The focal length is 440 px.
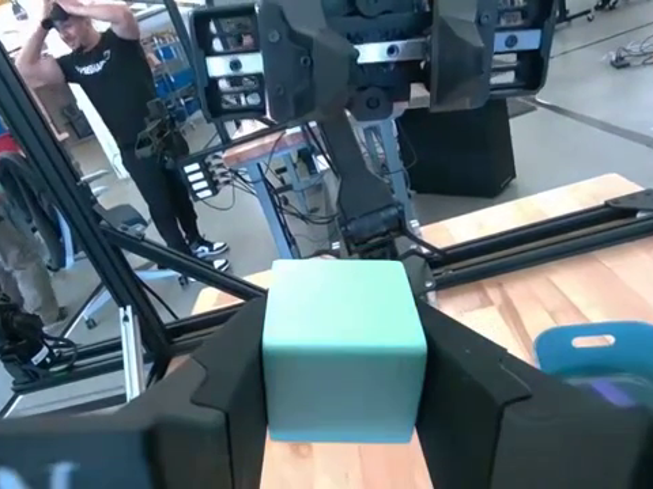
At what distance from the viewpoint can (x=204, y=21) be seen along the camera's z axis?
0.219 meters

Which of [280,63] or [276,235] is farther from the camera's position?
[276,235]

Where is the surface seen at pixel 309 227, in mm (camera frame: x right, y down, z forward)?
(-91, -87, 2237)

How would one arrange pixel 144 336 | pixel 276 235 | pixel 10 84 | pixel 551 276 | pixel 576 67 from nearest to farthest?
pixel 10 84, pixel 551 276, pixel 144 336, pixel 276 235, pixel 576 67

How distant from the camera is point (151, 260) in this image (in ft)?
1.932

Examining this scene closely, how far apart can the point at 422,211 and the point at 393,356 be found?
8.313 feet

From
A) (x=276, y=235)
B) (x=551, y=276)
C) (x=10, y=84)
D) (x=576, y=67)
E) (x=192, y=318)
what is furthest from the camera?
(x=576, y=67)

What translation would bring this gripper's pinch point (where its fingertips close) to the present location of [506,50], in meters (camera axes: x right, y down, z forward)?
(0.097, -0.126, 0.140)

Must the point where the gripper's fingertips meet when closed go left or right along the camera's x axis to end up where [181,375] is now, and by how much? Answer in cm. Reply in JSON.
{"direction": "left", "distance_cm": 2.5}

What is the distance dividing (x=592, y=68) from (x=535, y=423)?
4.806 meters

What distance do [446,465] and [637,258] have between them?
1.942 ft

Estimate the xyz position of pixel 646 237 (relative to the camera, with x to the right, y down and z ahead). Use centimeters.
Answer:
(40.5, -1.0, 58.2)

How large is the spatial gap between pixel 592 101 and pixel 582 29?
2.503m

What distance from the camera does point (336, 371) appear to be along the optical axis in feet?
0.279

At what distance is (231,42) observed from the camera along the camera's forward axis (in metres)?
0.227

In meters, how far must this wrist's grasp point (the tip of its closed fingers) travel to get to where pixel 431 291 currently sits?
0.518

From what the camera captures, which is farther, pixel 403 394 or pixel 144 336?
pixel 144 336

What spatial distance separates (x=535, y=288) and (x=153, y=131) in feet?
5.322

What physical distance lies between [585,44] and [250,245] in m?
4.208

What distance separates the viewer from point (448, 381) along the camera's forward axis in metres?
0.078

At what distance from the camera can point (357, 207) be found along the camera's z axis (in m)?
0.578

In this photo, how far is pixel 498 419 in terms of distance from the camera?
2.50 inches

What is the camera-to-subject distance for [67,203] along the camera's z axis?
0.546 metres

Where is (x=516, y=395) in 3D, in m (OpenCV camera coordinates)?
(0.026, 0.021, 0.063)

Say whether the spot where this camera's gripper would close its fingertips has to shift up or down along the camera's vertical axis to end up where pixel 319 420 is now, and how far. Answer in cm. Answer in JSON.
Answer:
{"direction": "down", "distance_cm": 1.8}

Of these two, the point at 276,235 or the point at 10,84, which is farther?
the point at 276,235

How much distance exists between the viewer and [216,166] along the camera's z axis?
1877 mm
